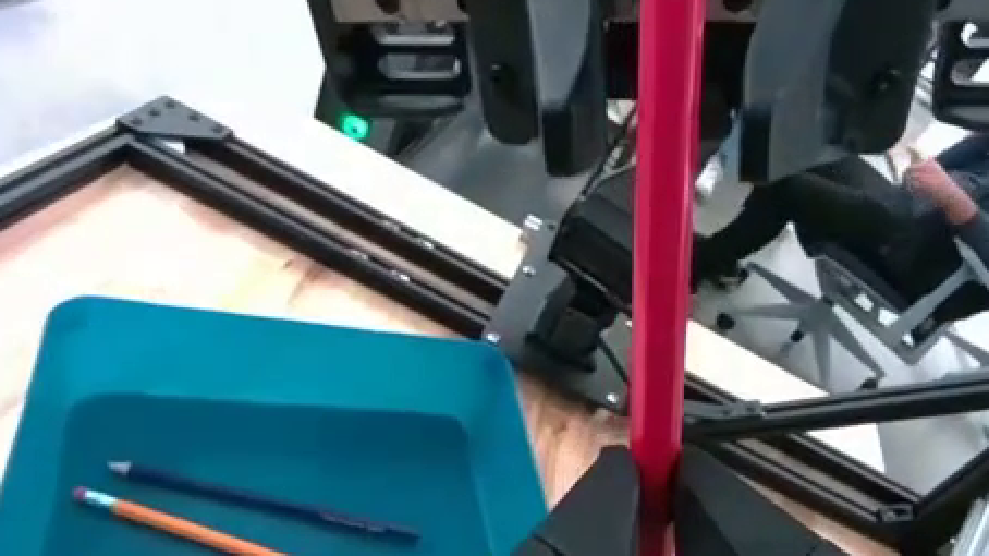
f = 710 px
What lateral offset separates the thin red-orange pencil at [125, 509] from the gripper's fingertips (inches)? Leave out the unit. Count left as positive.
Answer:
10.2
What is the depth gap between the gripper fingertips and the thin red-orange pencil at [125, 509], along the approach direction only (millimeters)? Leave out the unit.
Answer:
220
